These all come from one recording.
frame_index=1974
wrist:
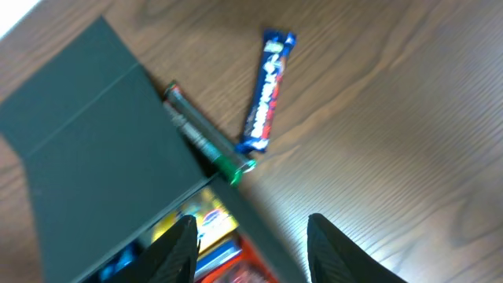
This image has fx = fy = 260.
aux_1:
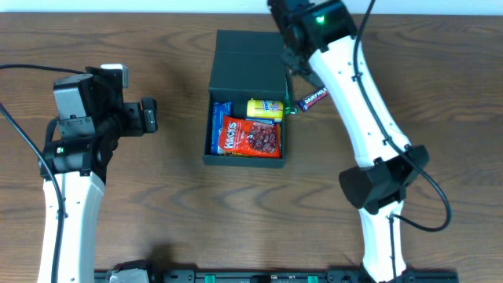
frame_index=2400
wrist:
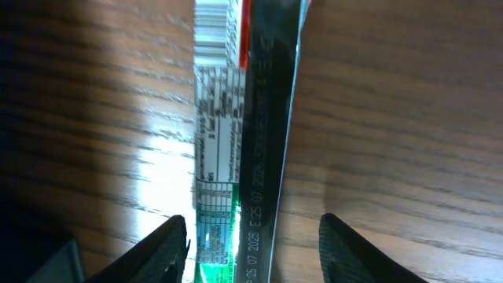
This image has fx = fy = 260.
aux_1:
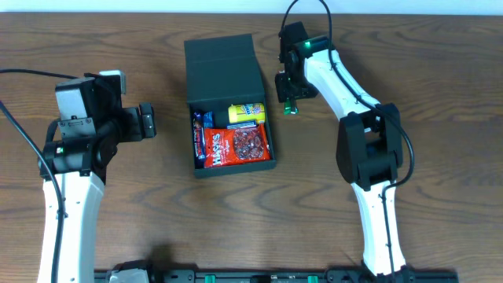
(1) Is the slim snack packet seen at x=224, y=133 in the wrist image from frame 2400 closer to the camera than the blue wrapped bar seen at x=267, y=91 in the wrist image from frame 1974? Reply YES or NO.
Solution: YES
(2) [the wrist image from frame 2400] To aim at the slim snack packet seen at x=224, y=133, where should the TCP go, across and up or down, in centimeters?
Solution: left 0.7 cm, then up 4.2 cm
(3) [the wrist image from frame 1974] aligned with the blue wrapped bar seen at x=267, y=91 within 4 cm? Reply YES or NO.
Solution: YES
